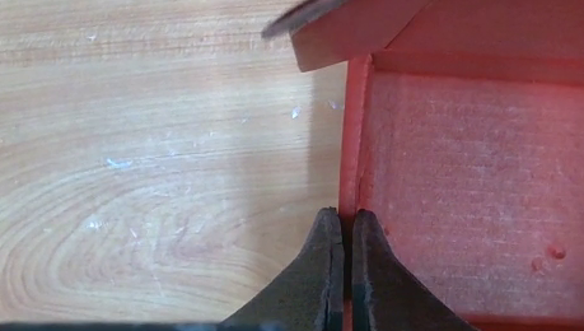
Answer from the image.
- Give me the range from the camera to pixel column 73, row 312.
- approx. 0.164 metres
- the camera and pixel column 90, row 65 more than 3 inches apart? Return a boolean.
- true
